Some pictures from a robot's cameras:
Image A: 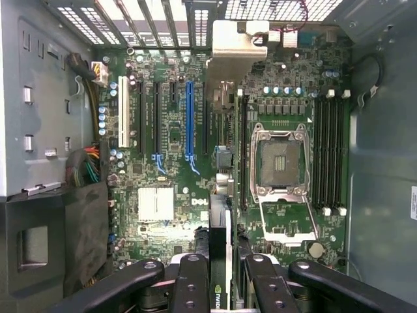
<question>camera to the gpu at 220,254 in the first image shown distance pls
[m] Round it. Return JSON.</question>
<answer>{"value_m": 0.13}</answer>
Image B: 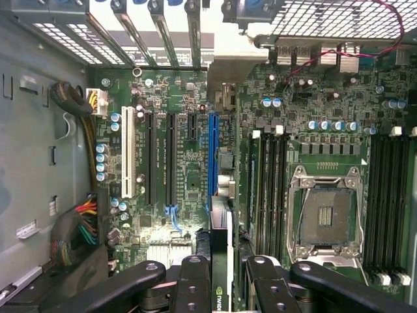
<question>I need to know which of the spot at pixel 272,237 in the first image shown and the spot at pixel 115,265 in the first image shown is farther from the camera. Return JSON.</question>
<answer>{"value": "spot at pixel 115,265 in the first image shown"}</answer>
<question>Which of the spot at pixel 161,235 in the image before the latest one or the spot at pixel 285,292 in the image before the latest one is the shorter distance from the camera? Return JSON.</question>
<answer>{"value": "spot at pixel 285,292 in the image before the latest one"}</answer>
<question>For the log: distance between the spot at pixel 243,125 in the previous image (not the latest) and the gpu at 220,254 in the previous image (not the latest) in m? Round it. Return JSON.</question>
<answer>{"value_m": 0.22}</answer>
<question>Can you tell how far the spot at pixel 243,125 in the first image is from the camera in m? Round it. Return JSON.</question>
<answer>{"value_m": 0.33}</answer>
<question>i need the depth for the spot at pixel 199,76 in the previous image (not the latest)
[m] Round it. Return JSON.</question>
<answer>{"value_m": 0.32}</answer>
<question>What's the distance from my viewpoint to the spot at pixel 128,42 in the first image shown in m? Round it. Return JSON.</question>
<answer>{"value_m": 0.30}</answer>
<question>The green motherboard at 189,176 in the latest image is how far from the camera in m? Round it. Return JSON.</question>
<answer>{"value_m": 0.26}</answer>
